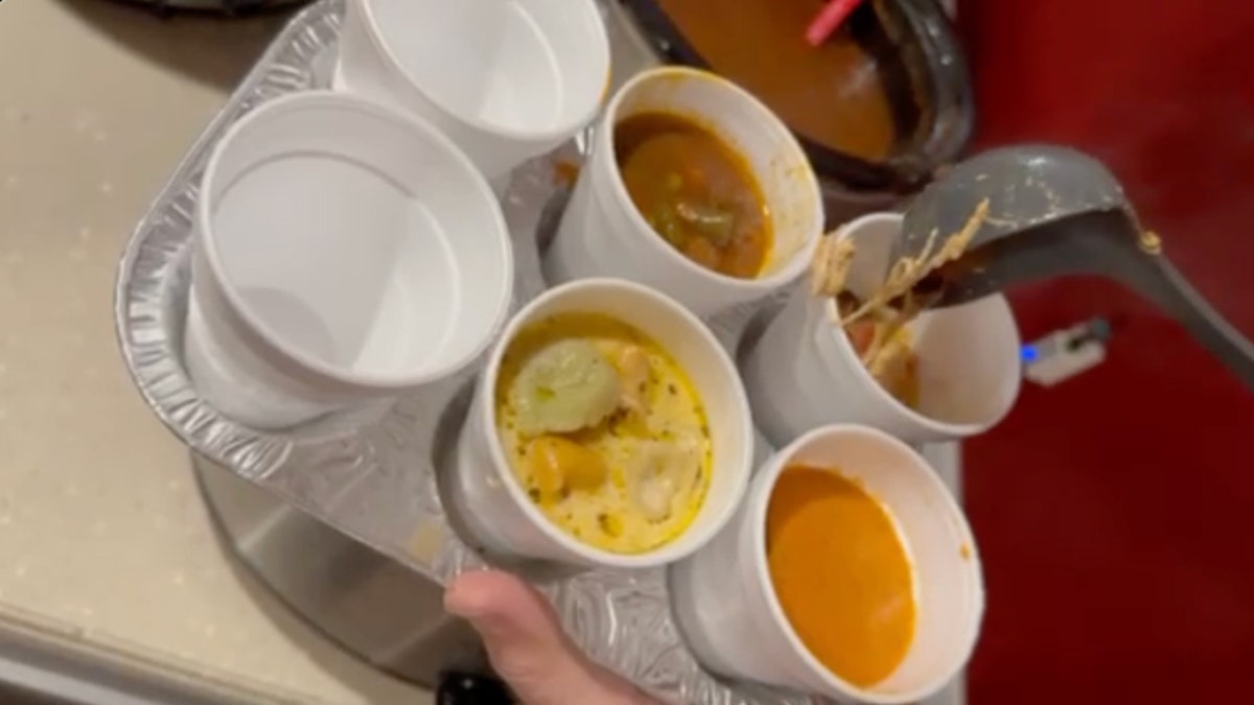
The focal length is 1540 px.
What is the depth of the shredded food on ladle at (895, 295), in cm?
65.6
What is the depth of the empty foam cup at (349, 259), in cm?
58.2
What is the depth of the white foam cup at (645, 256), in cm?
65.9
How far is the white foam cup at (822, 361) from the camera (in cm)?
67.9
